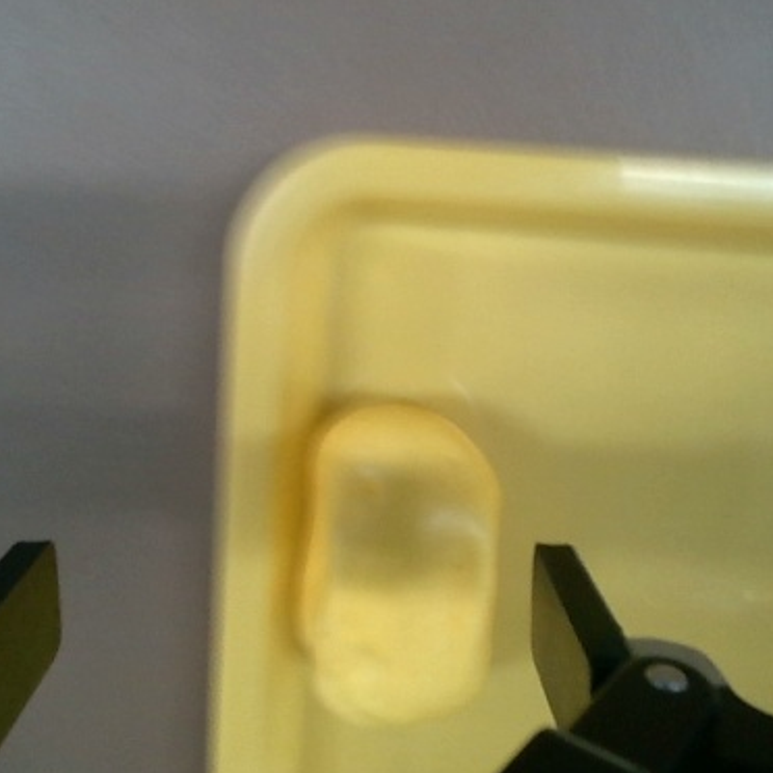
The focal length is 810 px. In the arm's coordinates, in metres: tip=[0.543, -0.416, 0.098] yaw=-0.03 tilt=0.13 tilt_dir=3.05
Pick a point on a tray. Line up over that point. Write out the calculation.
Tray: at (722, 375)
Where the gripper would land: (344, 485)
Offset right in the image ~ 0.113 m
Offset up in the image ~ 0.027 m
Image right, in the arm's axes = (cos(yaw), sin(yaw)) = (cos(-0.03), sin(-0.03)) = (1.000, -0.030)
Image up, in the arm's axes = (-sin(yaw), cos(yaw)) = (0.030, 1.000)
Move = offset right * image right + offset up * image up = 0.113 * (1.000, -0.030) + 0.027 * (0.030, 1.000) = (0.114, 0.024) m
Goal = tip + move = (0.543, -0.416) + (0.114, 0.024) = (0.657, -0.392) m
Length of the move = sqrt(0.114**2 + 0.024**2) = 0.116 m
Lined up to begin with (within 0.02 m)? 0.116 >= 0.02, so no
